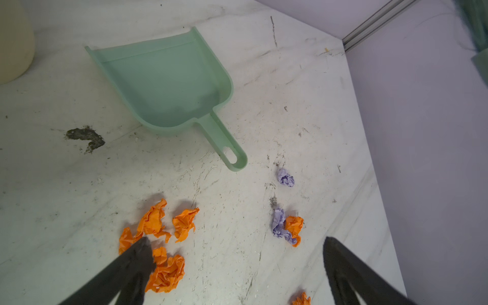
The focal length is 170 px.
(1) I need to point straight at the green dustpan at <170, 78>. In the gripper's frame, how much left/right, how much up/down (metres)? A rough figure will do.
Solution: 0.09 m left, 0.06 m up
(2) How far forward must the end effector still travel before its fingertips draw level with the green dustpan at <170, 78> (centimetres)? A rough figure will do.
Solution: 19 cm
